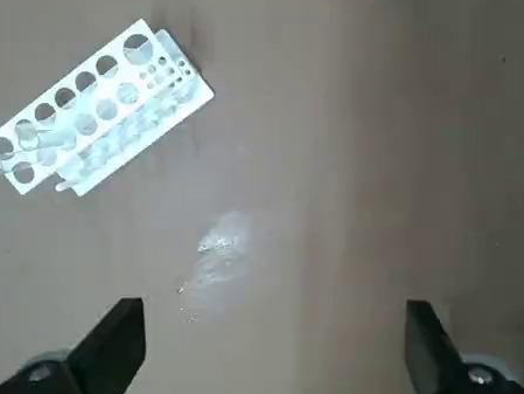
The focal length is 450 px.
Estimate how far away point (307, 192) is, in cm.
59.0
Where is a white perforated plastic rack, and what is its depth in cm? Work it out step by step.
Pixel: (138, 87)
Edge pixels: (10, 183), (182, 54)
Size in the image = √((182 − 10)² + (183 − 54)²) = 215 px
Actual size ≈ 23.6 cm
Distance = focal length × actual size ÷ size in the image = 450 × 23.6 ÷ 215 = 49.4 cm
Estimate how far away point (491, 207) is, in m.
0.60
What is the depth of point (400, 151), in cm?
58.2
